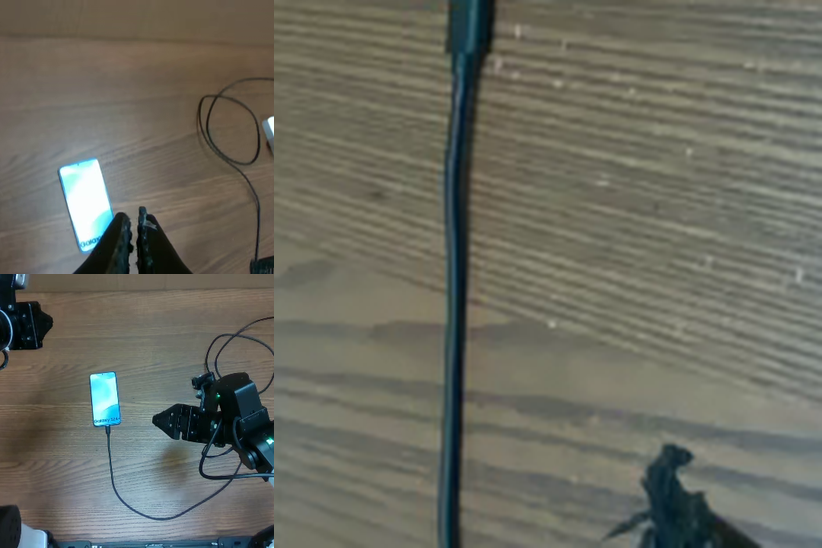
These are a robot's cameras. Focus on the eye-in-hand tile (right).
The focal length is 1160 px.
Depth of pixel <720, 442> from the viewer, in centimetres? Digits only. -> 30.3
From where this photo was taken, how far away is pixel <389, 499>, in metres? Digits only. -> 0.362
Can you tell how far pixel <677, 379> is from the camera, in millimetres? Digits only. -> 308
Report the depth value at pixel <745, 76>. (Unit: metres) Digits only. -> 0.290
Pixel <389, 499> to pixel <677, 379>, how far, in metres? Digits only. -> 0.106
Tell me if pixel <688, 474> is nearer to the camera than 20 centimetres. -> no
